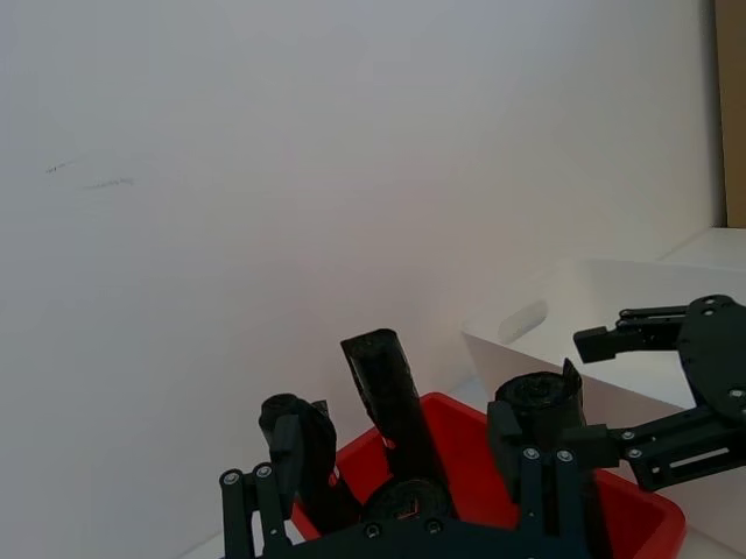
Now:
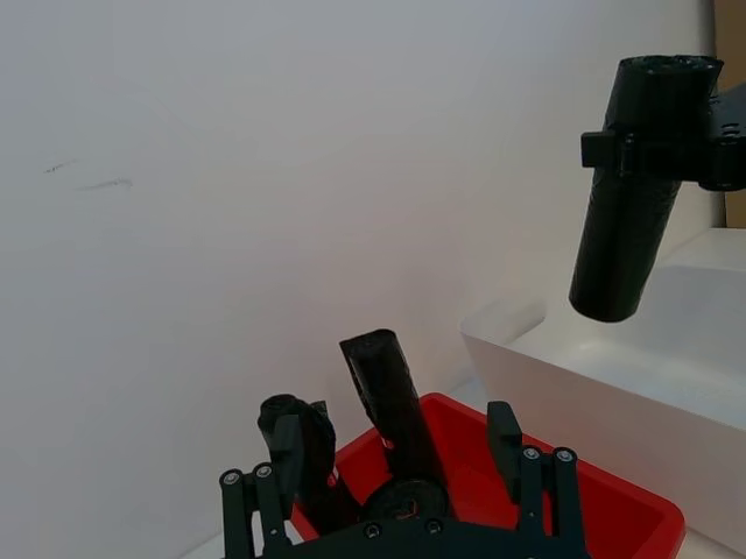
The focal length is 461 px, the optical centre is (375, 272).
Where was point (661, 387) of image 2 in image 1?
[661, 386]
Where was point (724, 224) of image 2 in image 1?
[725, 223]
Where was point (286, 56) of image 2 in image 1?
[286, 55]
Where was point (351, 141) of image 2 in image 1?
[351, 140]
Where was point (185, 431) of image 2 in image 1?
[186, 431]
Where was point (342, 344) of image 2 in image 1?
[343, 343]
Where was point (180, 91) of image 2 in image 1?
[180, 90]
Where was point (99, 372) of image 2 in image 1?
[100, 371]
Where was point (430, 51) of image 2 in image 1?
[431, 51]
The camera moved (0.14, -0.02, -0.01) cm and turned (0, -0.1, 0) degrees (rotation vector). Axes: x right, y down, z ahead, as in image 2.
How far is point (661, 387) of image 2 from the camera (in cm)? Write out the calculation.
Same point in image 1: (661, 386)
Lens distortion: small
Without the rotation = (661, 386) rotated by (0, 0.1, 0) degrees = (662, 386)
Shift in x = 662 − 661 = 1 px, too small to triangulate
Depth ≈ 46.7 cm
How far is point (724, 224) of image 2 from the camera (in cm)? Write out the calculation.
Same point in image 1: (725, 223)
Lens distortion: small
Without the rotation = (725, 223) rotated by (0, 0.1, 0) degrees = (726, 223)
Shift in x = 726 − 724 = 2 px, too small to triangulate
Depth ≈ 77.1 cm
